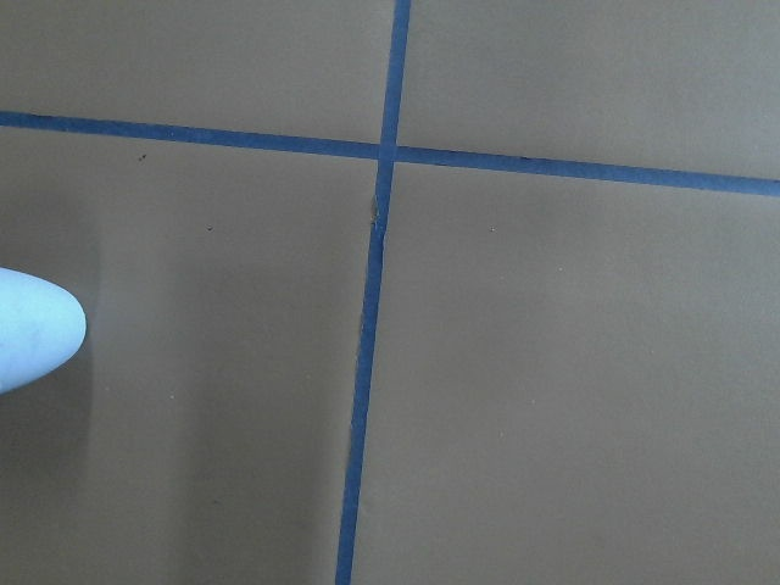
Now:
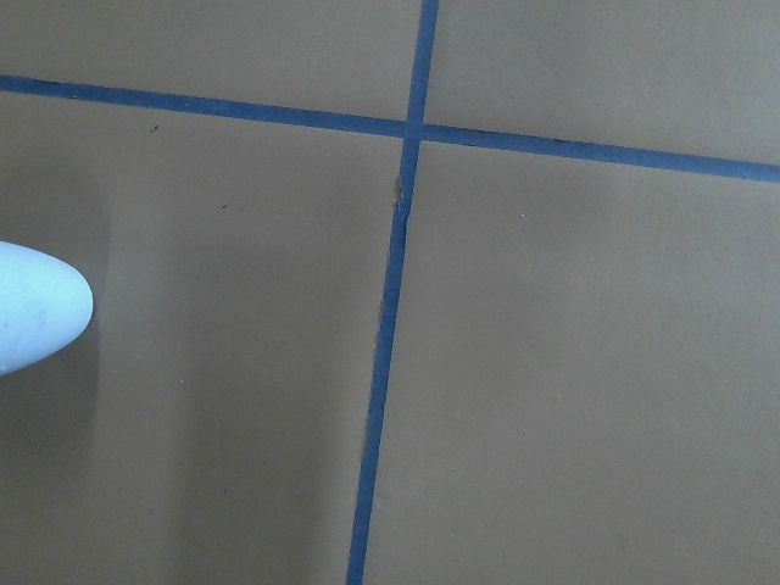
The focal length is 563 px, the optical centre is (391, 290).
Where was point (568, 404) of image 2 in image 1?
[543, 409]
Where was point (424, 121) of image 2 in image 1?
[397, 143]
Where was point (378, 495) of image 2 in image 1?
[363, 503]
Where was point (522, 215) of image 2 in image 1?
[493, 229]
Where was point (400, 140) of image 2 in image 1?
[375, 162]
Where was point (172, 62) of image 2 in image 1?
[158, 95]
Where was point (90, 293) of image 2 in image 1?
[83, 314]
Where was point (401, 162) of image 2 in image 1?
[376, 183]
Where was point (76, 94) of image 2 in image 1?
[67, 127]
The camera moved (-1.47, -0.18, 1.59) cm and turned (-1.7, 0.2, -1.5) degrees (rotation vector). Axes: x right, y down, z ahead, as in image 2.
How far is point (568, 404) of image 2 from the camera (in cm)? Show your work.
In image 1: (543, 409)
Lens distortion: small
Corrected for the turn = (543, 409) rotated by (1.7, -0.2, 1.5) degrees = (537, 395)
Parallax in x = 537 - 568 = -31 px
Pixels from centre = 537 - 391 = 146 px
Depth = (focal length * move right - pixels from centre * move ahead) / parallax = (563 * (-1.47) - 146 * 1.59) / (-31) = (-827.61 - 232.14) / (-31) = -1059.75 / (-31) = 34.2 cm
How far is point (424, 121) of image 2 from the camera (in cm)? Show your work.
In image 1: (397, 143)
Lens distortion: small
Corrected for the turn = (397, 143) rotated by (1.7, -0.2, 1.5) degrees = (399, 125)
Parallax in x = 399 - 424 = -25 px
Pixels from centre = 399 - 391 = 8 px
Depth = (focal length * move right - pixels from centre * move ahead) / parallax = (563 * (-1.47) - 8 * 1.59) / (-25) = (-827.61 - 12.72) / (-25) = -840.33 / (-25) = 33.6 cm
